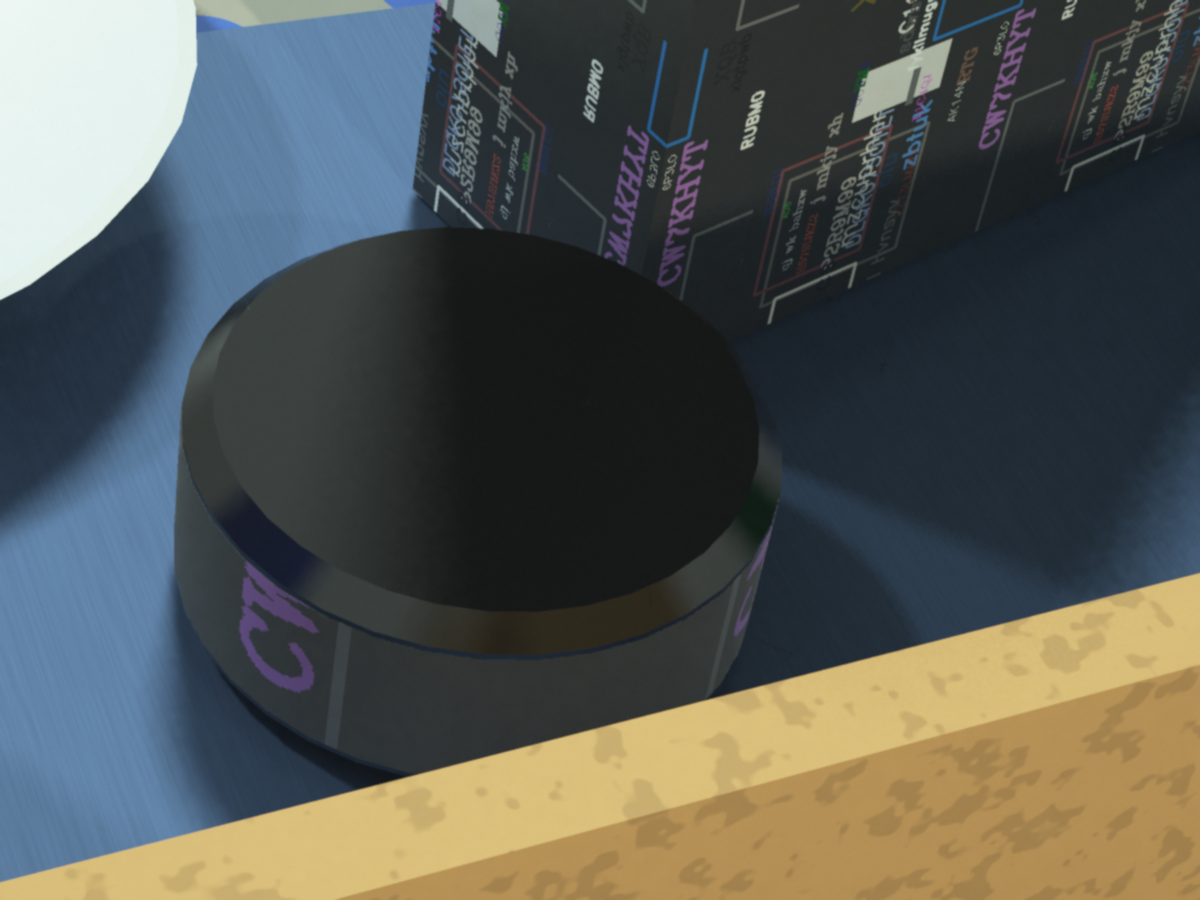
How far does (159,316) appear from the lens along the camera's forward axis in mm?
487

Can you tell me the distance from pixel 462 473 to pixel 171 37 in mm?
116

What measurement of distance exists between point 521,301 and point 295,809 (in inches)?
9.72

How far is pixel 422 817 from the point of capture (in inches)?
8.13

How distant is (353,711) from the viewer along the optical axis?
0.42 meters

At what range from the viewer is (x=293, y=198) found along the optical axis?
511 millimetres

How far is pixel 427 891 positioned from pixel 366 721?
0.698 feet

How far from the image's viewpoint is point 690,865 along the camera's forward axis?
216 mm

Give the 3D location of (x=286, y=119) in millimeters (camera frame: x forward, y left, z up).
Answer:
(526, 53, 56)

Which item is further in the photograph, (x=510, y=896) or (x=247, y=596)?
(x=247, y=596)

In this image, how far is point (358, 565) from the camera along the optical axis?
1.334 feet

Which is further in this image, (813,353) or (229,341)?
(813,353)

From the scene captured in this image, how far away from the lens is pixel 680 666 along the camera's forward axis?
423 millimetres

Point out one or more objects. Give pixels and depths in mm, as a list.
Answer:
- can (469, 496): 419 mm

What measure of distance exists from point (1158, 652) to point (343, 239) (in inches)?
11.62

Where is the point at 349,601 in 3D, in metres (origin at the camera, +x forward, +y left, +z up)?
(0.405, 0.033, -0.020)

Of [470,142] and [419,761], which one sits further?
[470,142]

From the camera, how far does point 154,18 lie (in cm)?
50.5
